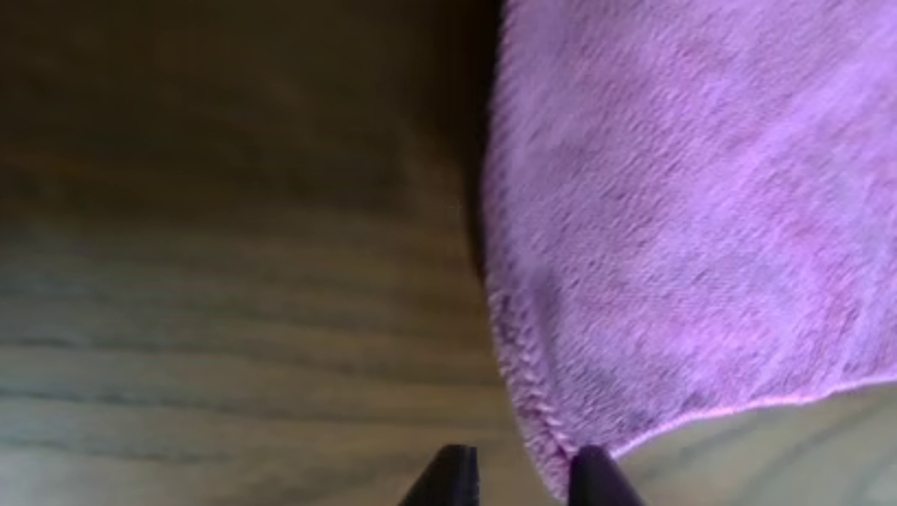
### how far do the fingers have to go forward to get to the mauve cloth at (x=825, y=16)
10.0 centimetres from the fingertips.

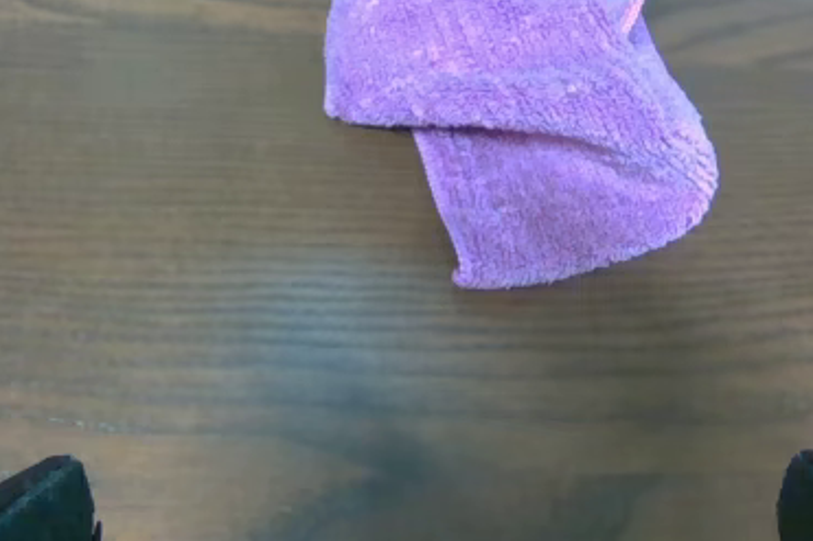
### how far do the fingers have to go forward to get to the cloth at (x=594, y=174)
14.2 centimetres from the fingertips.

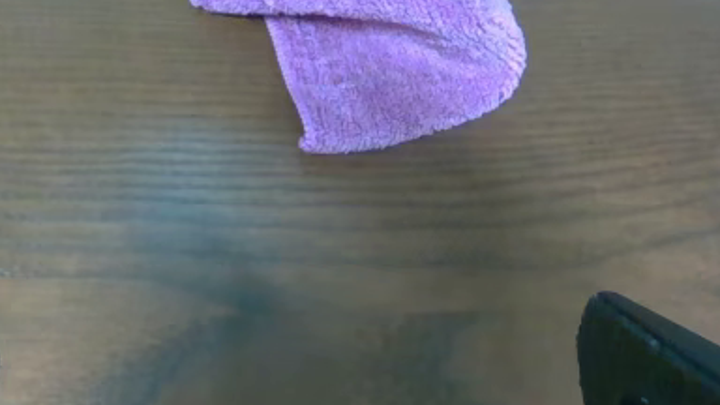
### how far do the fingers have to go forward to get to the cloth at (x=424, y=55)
14.4 centimetres from the fingertips.

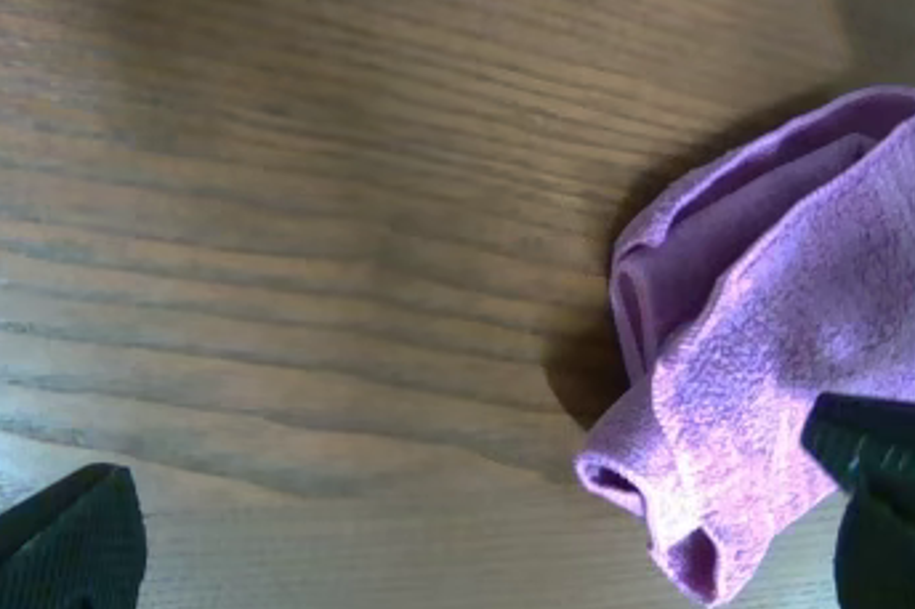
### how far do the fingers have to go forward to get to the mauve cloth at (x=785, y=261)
15.7 centimetres from the fingertips.

